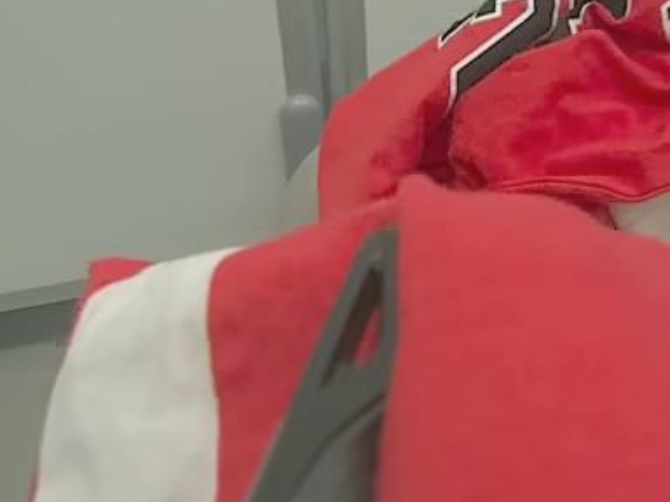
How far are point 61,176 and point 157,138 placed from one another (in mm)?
91

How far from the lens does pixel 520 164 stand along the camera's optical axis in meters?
0.316

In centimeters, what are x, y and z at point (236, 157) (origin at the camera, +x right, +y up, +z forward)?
(-8.9, 8.6, 79.5)

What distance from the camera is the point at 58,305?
2.951 ft

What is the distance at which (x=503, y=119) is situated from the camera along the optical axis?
320 millimetres

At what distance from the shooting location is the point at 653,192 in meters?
0.292

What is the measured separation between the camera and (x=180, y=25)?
2.348 ft

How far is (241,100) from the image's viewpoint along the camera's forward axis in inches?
30.10

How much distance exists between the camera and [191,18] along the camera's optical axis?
71.4 cm

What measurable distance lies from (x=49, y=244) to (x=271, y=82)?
25.5 centimetres

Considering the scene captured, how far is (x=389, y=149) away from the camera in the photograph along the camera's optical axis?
0.345m

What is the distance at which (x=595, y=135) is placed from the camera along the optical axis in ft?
1.046

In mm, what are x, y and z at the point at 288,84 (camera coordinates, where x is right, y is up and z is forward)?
(-40, 149, 763)

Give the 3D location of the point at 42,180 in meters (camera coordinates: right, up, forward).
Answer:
(-0.256, 0.062, 0.770)
